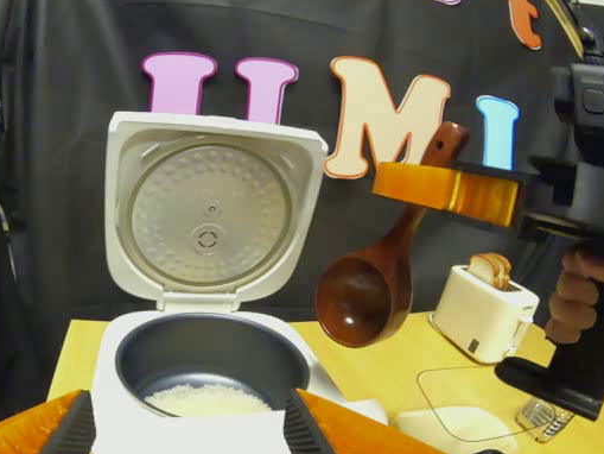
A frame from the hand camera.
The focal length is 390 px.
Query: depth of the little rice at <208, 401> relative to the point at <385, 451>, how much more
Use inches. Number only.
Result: 11.3
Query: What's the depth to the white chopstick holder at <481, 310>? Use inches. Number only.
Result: 26.4
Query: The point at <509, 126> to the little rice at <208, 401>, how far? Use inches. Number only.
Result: 38.8
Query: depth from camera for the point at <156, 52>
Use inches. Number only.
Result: 23.9
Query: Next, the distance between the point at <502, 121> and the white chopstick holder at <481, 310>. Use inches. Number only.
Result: 21.8
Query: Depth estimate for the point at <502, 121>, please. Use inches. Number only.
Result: 34.4
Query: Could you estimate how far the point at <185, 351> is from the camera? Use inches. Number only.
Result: 15.8
